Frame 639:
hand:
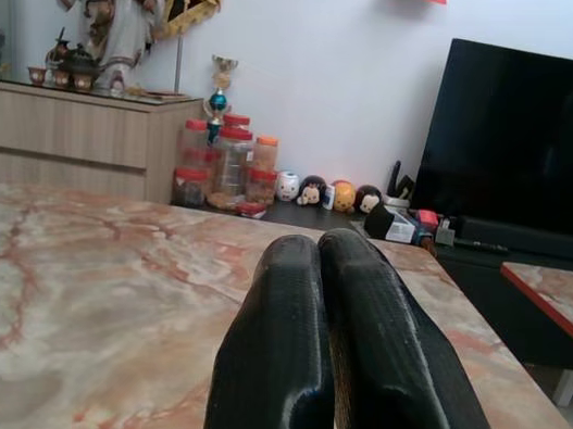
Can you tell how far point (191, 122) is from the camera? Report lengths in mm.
About 1335 mm.
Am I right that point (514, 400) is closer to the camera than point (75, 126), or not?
Yes.
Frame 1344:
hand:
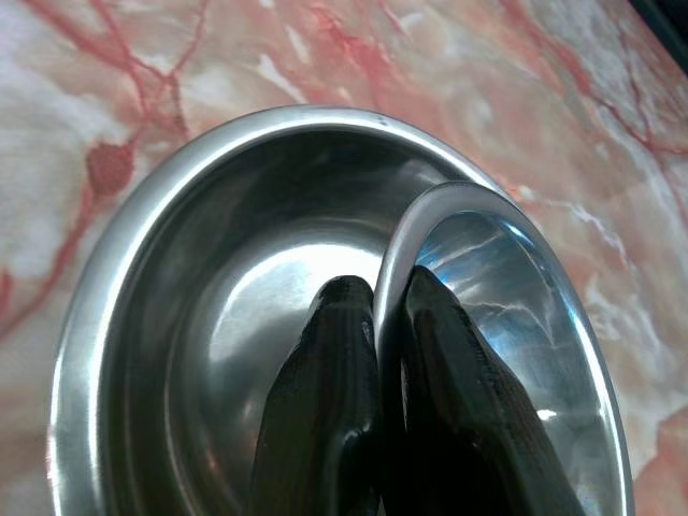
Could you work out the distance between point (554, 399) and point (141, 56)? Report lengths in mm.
About 203 mm.
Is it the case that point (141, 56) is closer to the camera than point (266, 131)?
No.
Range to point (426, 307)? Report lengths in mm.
About 77 mm.
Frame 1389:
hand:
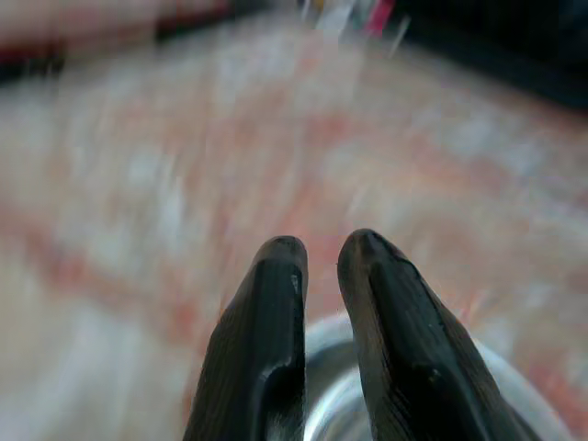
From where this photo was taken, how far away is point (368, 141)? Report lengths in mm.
About 423 mm.
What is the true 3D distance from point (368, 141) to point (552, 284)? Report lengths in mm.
About 228 mm.
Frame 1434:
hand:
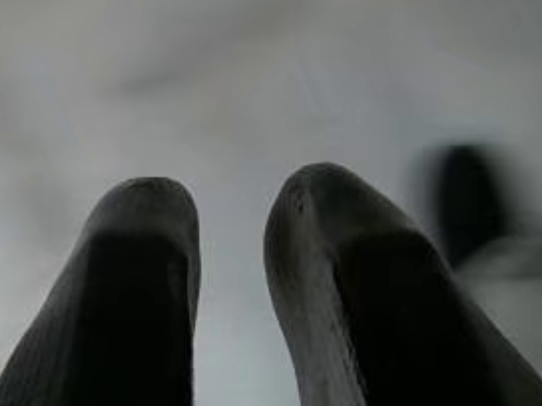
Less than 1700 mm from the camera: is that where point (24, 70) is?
Yes.
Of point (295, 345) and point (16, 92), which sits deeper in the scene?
Point (16, 92).
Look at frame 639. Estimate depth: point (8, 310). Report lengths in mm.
About 454 mm.
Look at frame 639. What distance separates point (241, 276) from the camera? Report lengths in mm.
About 621 mm.
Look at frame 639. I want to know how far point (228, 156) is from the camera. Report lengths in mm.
About 1383 mm.
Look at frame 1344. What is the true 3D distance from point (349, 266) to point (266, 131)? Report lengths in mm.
About 72 mm.
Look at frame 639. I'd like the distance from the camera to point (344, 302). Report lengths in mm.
About 73 mm.
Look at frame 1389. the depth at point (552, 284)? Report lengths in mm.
About 318 mm.
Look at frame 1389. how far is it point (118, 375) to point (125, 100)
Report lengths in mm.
About 284 mm.
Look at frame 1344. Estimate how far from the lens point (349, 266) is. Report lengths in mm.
About 176 mm.
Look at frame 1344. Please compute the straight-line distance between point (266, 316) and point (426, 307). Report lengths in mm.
About 76 mm.
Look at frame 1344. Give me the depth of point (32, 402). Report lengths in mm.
About 109 mm.
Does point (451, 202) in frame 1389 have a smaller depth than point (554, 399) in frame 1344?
No.
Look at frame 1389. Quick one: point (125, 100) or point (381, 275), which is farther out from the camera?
Point (125, 100).
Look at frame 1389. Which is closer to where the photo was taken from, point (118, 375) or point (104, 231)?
Point (118, 375).
